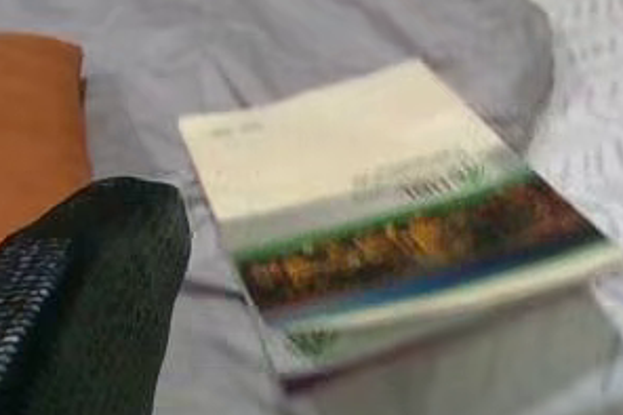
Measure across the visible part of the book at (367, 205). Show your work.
True size ≈ 19.6 cm
Edge pixels: (232, 256), (512, 151)
Size in pixels = √((512 − 232)² + (256 − 151)²) = 299 px
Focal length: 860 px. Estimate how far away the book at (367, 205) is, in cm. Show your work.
Depth = focal length × true size / size in pixels = 860 × 19.6 / 299 = 56.4 cm
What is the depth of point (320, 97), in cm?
66.0
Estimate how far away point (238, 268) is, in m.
0.481
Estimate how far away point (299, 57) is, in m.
0.747
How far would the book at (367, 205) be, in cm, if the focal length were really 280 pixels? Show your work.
Depth = focal length × true size / size in pixels = 280 × 19.6 / 299 = 18.4 cm
